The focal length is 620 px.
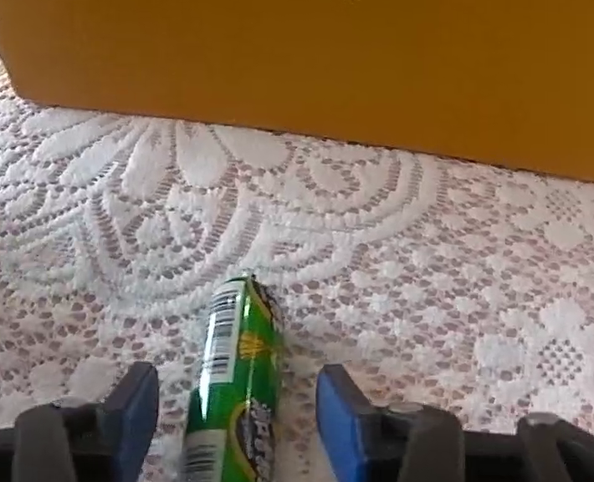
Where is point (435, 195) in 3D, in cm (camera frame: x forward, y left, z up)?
(23.2, -5.2, 1.7)

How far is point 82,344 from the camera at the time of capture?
7.39 inches

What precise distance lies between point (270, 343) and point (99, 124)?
151 millimetres

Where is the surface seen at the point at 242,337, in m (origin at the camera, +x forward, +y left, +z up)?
(0.162, 0.014, -0.025)

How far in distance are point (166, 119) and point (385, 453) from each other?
0.205 m

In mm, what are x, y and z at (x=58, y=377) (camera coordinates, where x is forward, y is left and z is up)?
(180, 72, -42)

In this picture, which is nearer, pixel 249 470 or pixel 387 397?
pixel 249 470

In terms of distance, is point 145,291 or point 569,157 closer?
point 145,291

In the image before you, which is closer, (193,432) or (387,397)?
(193,432)

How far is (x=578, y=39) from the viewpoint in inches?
7.47

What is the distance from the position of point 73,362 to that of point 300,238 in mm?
87

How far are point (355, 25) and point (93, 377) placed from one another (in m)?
0.146

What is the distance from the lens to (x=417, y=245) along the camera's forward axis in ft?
0.706

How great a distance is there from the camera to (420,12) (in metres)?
0.200

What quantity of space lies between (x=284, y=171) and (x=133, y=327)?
0.283 ft

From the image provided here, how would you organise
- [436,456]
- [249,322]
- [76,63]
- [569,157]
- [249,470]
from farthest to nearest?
[76,63], [569,157], [249,322], [249,470], [436,456]

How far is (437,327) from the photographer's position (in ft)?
0.629

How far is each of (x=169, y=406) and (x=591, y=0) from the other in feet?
0.603

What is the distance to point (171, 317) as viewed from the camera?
196 mm

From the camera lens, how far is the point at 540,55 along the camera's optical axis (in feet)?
0.652

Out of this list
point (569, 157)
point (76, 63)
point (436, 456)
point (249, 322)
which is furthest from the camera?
point (76, 63)

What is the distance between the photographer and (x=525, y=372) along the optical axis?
17.9 centimetres

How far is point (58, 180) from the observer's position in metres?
0.242
